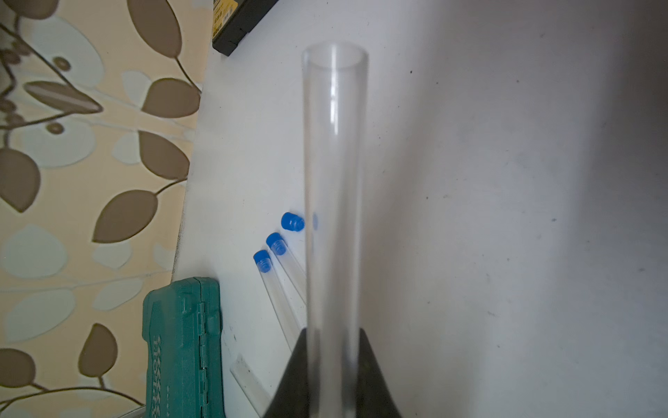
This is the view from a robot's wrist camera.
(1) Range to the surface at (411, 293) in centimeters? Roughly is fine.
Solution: 15 cm.
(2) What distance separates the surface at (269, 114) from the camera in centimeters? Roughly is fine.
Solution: 28 cm.
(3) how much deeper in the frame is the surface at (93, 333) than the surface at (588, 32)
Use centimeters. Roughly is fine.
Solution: 33 cm.
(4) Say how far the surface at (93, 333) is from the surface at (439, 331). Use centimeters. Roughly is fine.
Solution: 61 cm.
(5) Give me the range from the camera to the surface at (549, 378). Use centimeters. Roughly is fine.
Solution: 11 cm.
